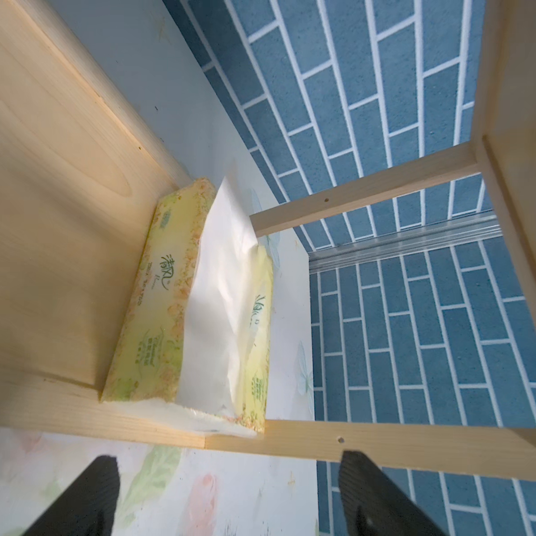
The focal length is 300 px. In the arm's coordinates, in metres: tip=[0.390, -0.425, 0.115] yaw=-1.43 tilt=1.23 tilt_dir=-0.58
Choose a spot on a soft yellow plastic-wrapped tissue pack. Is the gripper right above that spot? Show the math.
Soft yellow plastic-wrapped tissue pack: pixel (144, 374)
Going straight down, the gripper lands at: (53, 439)
Gap right in the image ≈ 0.012 m
Gap up in the image ≈ 0.026 m
Image right, in the arm's axes = (cos(yaw), sin(yaw)) = (cos(-1.43), sin(-1.43)) = (0.140, -0.990)
Image up, in the arm's axes = (-sin(yaw), cos(yaw)) = (0.990, 0.140)
Move = gap right × image right + gap up × image up = 0.012 × (0.140, -0.990) + 0.026 × (0.990, 0.140) = (0.027, -0.008) m
Goal = tip + move = (0.390, -0.425) + (0.027, -0.008) = (0.417, -0.433) m
Distance to move = √(0.027² + (-0.008)²) = 0.028 m
Lined up (within 0.02 m)? 0.028 ≥ 0.02, so no
